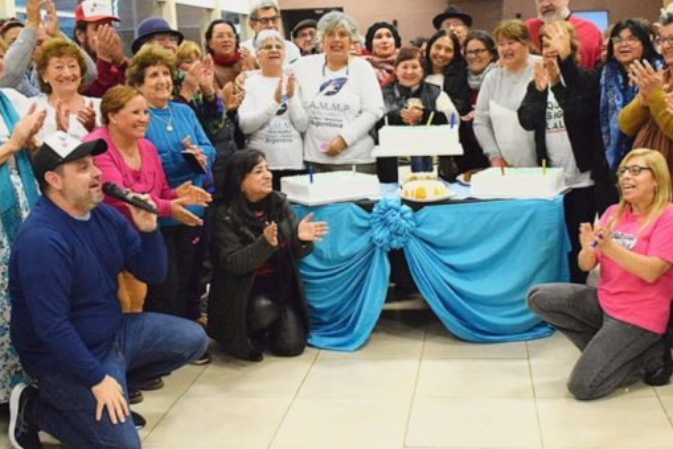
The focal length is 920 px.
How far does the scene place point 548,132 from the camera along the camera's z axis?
4426 mm

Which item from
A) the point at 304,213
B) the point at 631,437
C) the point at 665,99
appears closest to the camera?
the point at 631,437

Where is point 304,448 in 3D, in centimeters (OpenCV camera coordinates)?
(-11, 79, 324)

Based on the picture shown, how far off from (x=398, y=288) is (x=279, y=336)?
1196 millimetres

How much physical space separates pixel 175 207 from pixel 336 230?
88 cm

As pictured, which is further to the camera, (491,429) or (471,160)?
(471,160)

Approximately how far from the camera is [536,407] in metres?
3.50

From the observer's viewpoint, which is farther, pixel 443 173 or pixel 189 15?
pixel 189 15

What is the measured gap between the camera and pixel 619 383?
142 inches

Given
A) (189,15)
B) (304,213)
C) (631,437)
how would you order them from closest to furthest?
(631,437) → (304,213) → (189,15)

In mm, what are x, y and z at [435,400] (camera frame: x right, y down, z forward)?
(393, 700, 3629)

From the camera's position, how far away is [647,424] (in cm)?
328

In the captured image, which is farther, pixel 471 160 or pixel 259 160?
pixel 471 160

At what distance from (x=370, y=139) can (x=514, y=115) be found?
754 millimetres

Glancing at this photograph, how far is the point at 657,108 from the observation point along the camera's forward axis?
3829 mm

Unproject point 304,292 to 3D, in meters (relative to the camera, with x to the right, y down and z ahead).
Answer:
(-0.15, 0.32, 4.39)

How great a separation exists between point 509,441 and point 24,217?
1998mm

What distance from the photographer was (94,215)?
3317mm

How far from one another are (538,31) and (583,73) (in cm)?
78

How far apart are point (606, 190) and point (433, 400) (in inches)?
56.1

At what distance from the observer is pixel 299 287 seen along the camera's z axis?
4.34m

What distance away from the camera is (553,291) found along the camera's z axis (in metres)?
3.87

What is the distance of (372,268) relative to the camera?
4.36 m
